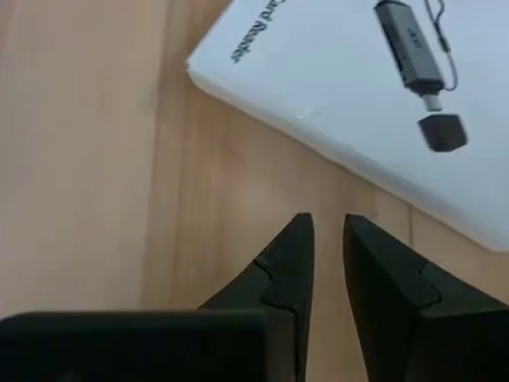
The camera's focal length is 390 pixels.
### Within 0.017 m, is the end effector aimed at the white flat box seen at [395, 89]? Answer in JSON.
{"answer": false}

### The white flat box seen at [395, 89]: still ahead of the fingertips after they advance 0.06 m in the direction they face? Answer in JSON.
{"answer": false}

